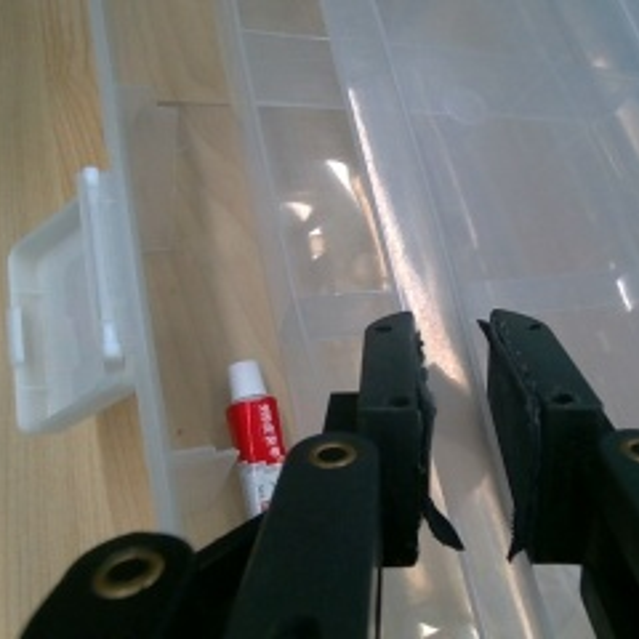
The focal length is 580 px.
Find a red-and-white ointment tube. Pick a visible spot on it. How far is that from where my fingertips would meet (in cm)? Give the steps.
Where the fingertips would meet: pixel (449, 364), depth ≈ 11.2 cm
Red-and-white ointment tube: pixel (254, 411), depth ≈ 23.1 cm
Forward = object depth - fingertip depth = 23.1 - 11.2 = 11.9 cm
Right of the fingertips ≈ -6.8 cm
Down from the fingertips ≈ 2.8 cm
Total distance = √(forward² + right² + down²) = √(11.9² + (-6.8)² + 2.8²) = 14.0 cm
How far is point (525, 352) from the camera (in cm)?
9.2
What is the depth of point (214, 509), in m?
0.229
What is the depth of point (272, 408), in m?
0.236
